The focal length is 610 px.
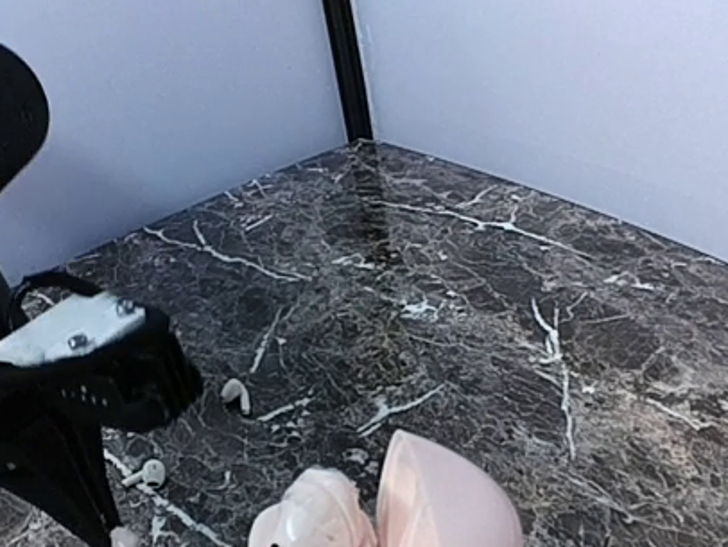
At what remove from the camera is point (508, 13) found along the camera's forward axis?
0.626m

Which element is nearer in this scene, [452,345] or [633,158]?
[452,345]

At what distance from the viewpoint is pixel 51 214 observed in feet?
2.302

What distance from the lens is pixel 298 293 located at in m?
0.542

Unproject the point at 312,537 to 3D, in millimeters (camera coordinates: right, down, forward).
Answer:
(-7, 39, 85)

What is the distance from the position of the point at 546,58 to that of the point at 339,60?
0.362 m

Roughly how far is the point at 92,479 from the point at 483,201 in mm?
509

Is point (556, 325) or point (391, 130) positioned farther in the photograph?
point (391, 130)

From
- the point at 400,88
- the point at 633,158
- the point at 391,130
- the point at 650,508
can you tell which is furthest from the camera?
the point at 391,130

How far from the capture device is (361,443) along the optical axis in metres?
0.376

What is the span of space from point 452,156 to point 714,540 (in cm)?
61.6

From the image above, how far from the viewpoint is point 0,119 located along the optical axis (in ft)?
0.583

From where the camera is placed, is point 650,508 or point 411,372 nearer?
point 650,508

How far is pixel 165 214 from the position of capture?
80.2cm

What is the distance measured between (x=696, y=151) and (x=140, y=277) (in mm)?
568

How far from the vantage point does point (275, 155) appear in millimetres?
879

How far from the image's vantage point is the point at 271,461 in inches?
14.60

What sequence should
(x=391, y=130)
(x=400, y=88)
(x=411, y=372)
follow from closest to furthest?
1. (x=411, y=372)
2. (x=400, y=88)
3. (x=391, y=130)

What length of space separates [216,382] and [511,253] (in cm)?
28.7

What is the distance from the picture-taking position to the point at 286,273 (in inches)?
22.76

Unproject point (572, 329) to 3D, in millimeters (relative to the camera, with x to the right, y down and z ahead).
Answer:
(159, 40, 448)

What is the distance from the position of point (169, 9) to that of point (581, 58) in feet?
1.638

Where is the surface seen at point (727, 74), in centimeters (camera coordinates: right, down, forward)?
(31.8, -17.7, 45.8)
